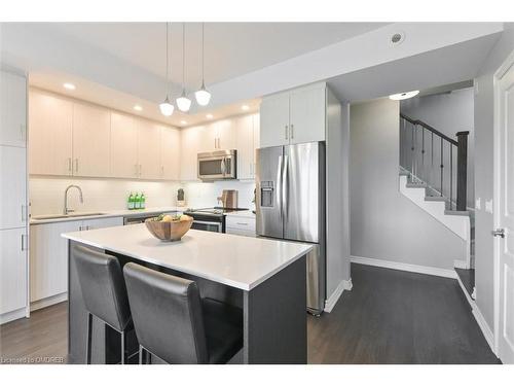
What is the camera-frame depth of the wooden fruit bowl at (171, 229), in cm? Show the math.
Edges: (144, 224), (192, 223)
Actual span parallel to the image plane ≈ 30.3 cm
Apparent span = √((192 − 144)² + (224 − 223)²) = 48 px
Focal length ≈ 240 px
Depth = focal length × actual span ÷ apparent span = 240 × 30.3 ÷ 48 = 151.5 cm
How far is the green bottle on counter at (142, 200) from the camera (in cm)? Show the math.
Edges: (142, 192), (142, 209)
Actual span parallel to the image plane ≈ 27.2 cm
Apparent span = 209 − 192 = 17 px
Depth = focal length × actual span ÷ apparent span = 240 × 27.2 ÷ 17 = 384.0 cm
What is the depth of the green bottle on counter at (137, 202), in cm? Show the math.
Edges: (137, 193), (137, 209)
Actual span parallel to the image plane ≈ 25.8 cm
Apparent span = 209 − 193 = 16 px
Depth = focal length × actual span ÷ apparent span = 240 × 25.8 ÷ 16 = 387.0 cm
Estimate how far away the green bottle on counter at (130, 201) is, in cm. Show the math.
Edges: (130, 191), (130, 209)
Actual span parallel to the image plane ≈ 29.0 cm
Apparent span = 209 − 191 = 18 px
Depth = focal length × actual span ÷ apparent span = 240 × 29.0 ÷ 18 = 386.7 cm
